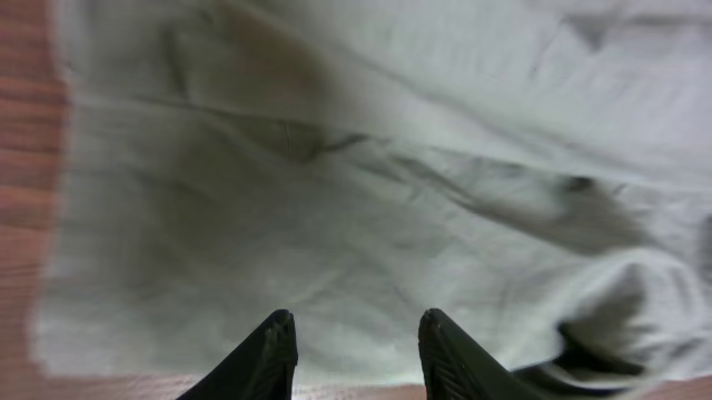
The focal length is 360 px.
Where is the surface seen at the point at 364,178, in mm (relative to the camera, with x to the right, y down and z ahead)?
(2, -11, 178)

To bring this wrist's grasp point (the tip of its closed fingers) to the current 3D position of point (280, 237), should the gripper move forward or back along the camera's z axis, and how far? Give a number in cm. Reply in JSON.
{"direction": "forward", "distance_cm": 7.0}

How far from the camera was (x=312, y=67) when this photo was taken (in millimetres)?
174

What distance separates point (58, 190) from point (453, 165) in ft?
0.575

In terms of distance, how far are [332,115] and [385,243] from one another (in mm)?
67

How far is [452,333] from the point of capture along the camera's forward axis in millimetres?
77

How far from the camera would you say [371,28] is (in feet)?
0.606

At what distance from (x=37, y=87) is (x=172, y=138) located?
2.02 inches

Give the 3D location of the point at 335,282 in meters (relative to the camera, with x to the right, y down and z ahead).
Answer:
(-0.011, 0.037, 0.164)

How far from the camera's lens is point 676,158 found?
0.231 m

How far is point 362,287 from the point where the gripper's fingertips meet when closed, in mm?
69

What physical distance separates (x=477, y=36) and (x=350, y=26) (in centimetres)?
7.3

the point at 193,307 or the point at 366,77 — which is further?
the point at 366,77

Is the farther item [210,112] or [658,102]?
[658,102]

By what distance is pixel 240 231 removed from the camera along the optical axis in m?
0.160

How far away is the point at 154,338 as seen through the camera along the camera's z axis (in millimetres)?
146

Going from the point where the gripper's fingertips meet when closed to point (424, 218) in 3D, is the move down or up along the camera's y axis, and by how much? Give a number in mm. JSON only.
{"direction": "up", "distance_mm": 25}

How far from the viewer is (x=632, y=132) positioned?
0.748 feet

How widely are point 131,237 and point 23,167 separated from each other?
0.151ft

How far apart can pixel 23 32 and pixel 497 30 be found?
220 millimetres

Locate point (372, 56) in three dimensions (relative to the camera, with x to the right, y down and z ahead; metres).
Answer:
(0.006, -0.074, 0.184)

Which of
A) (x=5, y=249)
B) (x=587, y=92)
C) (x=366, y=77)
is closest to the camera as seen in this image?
(x=5, y=249)

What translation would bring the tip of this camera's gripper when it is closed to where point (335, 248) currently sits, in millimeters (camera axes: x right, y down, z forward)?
(-10, -11, 75)

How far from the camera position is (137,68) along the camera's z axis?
15.1cm

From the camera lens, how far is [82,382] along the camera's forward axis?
0.139 m

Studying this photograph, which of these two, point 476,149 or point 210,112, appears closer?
point 210,112

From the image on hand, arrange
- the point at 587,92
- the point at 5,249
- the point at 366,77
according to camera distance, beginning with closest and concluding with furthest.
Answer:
the point at 5,249, the point at 366,77, the point at 587,92
